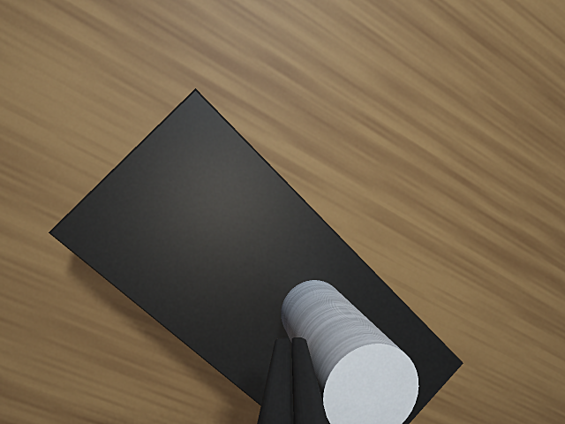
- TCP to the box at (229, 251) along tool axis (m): 0.043
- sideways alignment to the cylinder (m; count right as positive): 0.015
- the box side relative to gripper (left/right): left
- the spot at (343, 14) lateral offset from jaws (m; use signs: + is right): 0.028
